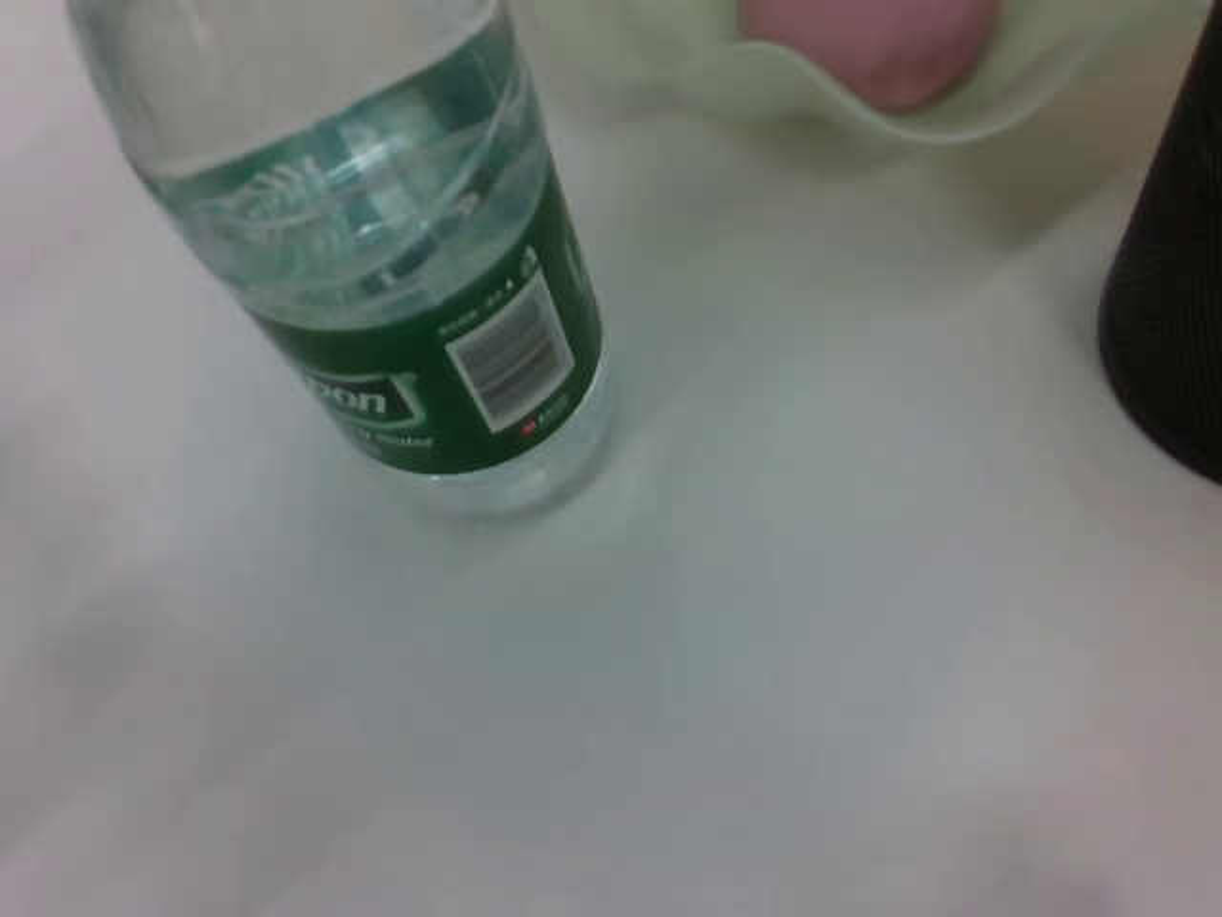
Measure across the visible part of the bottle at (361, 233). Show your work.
True size ~ 5.6 cm
Endpoints: (216, 276), (555, 177)
Size in pixels = sqrt((555 - 216)**2 + (276 - 177)**2) = 353 px
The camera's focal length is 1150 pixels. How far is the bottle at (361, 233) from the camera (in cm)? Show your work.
Distance from the camera = focal length * true size / size in pixels = 1150 * 5.6 / 353 = 18.2 cm
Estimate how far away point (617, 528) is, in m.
0.250
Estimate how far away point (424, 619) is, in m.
0.247
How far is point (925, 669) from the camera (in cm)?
22.7
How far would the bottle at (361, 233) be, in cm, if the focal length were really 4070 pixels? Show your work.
Distance from the camera = focal length * true size / size in pixels = 4070 * 5.6 / 353 = 64.6 cm
